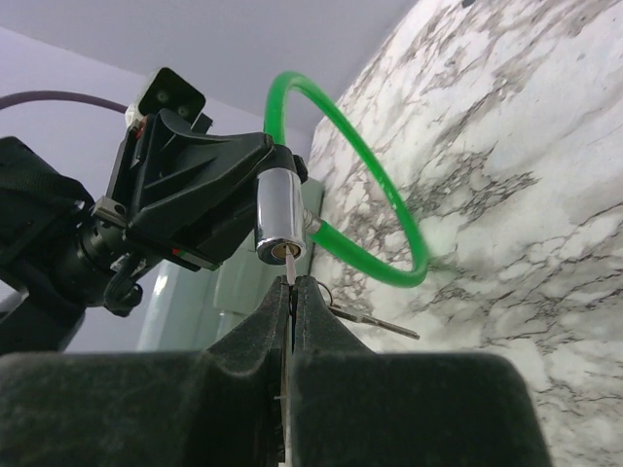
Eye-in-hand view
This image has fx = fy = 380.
Check whether the cylinder measures more than 0.033 metres from side to side.
[A] Yes [B] No
Answer: [B] No
Please tell me the depth of the green tube as seen from the camera.
[A] 0.404 metres [B] 0.798 metres [C] 0.205 metres [D] 0.104 metres
Answer: [C] 0.205 metres
